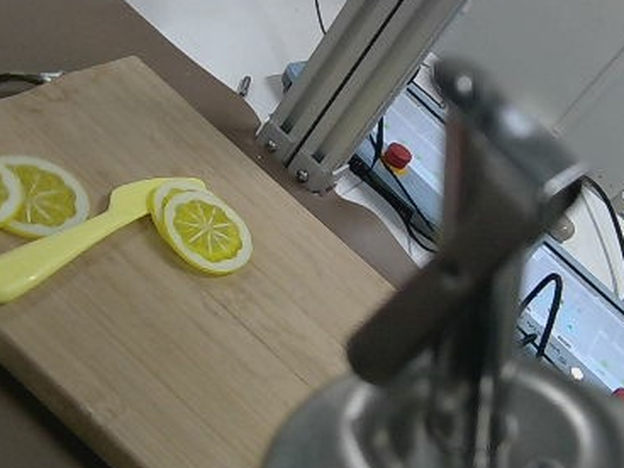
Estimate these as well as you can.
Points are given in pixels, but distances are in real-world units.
I'm wondering how far the spot at <616, 126> is from the spot at <565, 190>.
Answer: 91.6 in
I'd like to know which is nearer the camera: the spot at <246, 2> or the spot at <565, 190>.
Answer: The spot at <565, 190>
What's the spatial distance between the spot at <368, 292> and the spot at <507, 460>?
Answer: 13.5 in
I want to know how far the spot at <39, 417> is from the spot at <246, 2>.
Answer: 29.8 in
Tell me how far into the scene the spot at <458, 289> sits, measured from the camera.
Answer: 6.2 in
Which one is less deep in the scene, the spot at <39, 417> or the spot at <368, 292>?
Answer: The spot at <39, 417>
